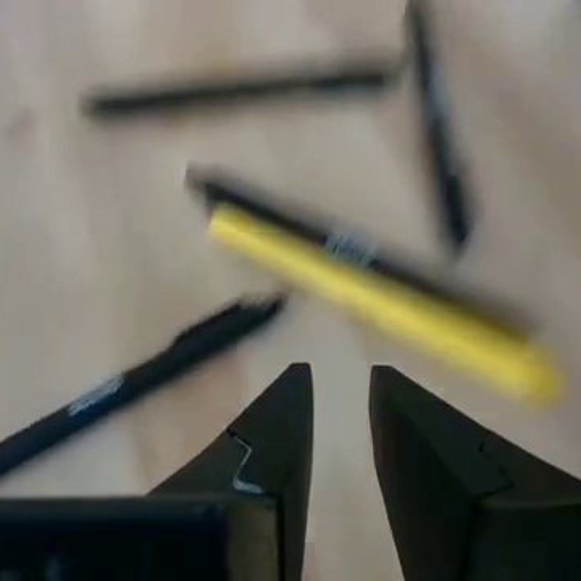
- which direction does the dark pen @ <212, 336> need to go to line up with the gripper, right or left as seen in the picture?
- right
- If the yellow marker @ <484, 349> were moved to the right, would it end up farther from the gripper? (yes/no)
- yes
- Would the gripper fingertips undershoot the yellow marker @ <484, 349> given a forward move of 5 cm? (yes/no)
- yes
